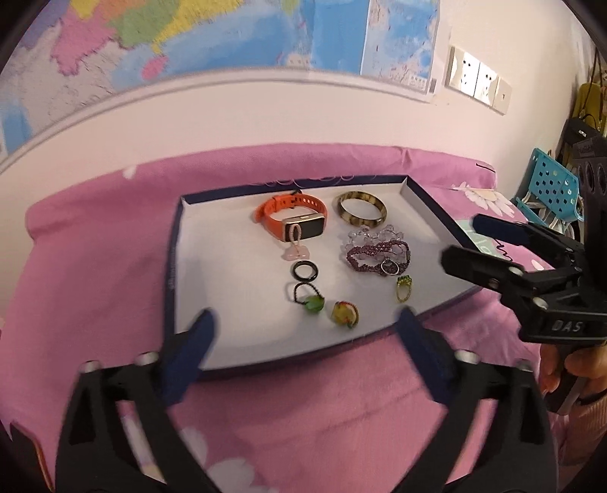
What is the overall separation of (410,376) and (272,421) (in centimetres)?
10.4

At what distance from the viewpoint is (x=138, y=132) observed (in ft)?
0.74

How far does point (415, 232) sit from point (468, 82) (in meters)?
0.35

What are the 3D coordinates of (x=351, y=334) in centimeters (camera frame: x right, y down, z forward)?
(3.5, 6.8, 16.6)

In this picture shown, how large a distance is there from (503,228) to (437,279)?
88 mm

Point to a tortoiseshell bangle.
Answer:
(362, 205)

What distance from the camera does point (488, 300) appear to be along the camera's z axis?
0.635ft

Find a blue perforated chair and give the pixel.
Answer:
(550, 186)

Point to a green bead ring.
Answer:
(309, 300)

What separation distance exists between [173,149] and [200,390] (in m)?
0.29

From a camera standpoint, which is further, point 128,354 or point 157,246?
point 157,246

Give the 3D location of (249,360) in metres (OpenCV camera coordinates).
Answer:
(-0.039, 0.080, 0.145)

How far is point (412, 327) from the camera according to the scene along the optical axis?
9.2cm

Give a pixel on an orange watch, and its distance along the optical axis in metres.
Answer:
(292, 220), 0.213 metres

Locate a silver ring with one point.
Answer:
(390, 267)

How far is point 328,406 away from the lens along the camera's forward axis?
0.13 metres

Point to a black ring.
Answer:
(304, 271)

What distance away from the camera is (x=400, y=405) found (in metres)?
0.13

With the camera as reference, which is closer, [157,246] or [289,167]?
[157,246]

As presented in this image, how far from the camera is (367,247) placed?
21.9cm

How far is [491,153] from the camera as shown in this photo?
432mm

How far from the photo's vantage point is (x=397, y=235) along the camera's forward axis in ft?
0.79
